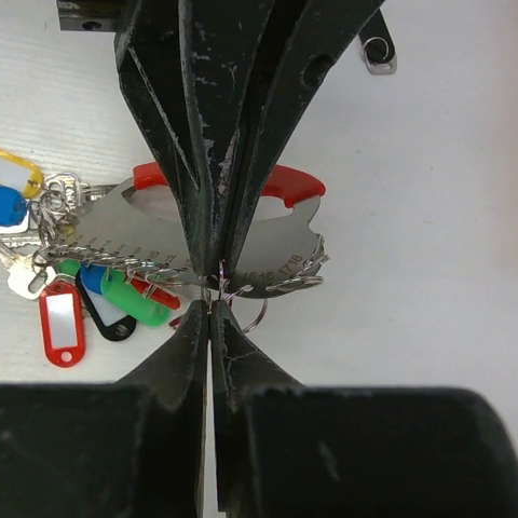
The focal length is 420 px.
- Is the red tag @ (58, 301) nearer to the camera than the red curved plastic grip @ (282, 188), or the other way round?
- The red curved plastic grip.
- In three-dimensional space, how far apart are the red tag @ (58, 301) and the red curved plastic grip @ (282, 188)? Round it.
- 14 cm.
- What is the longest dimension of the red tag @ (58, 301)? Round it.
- 5 cm.
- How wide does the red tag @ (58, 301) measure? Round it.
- 2 cm.
